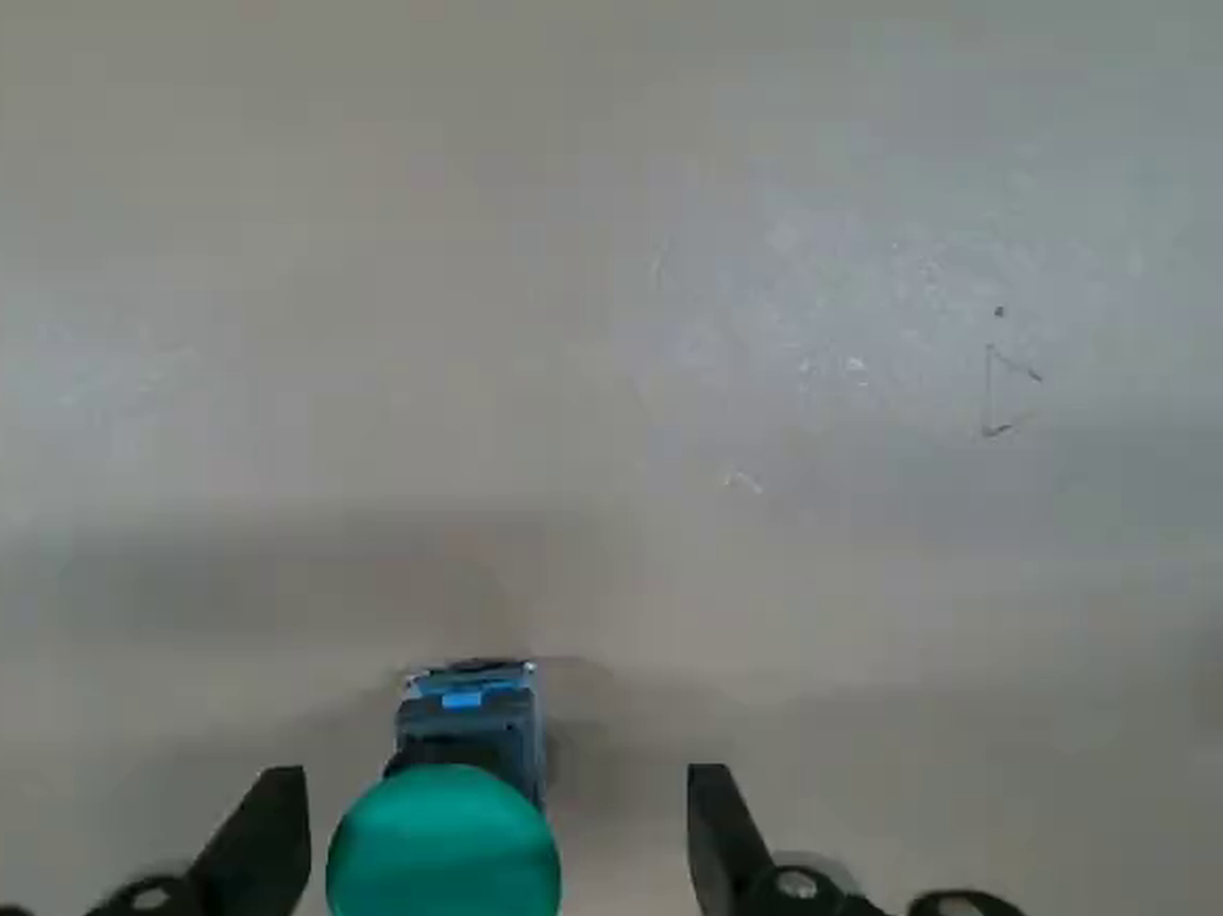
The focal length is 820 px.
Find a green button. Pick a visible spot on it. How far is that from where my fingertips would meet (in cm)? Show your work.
Where the fingertips would meet: at (503, 783), depth ~ 15.6 cm
Green button: at (445, 862), depth ~ 13.2 cm
Ahead = object depth - fingertip depth = 13.2 - 15.6 = -2.4 cm
Right of the fingertips ~ -0.8 cm
Down from the fingertips ~ 0.5 cm
Total distance = sqrt(ahead**2 + right**2 + down**2) = sqrt((-2.4)**2 + (-0.8)**2 + 0.5**2) = 2.6 cm
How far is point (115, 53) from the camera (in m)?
0.20
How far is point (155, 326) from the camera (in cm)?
20.3
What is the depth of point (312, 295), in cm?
20.1
